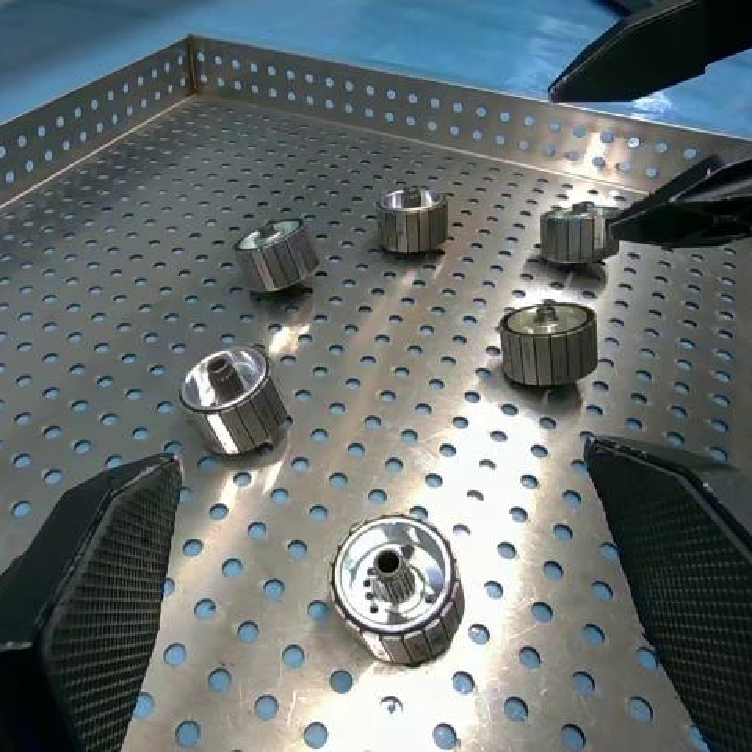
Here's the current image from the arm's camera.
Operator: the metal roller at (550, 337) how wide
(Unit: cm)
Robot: 3.6 cm
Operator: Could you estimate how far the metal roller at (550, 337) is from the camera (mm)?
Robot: 239 mm
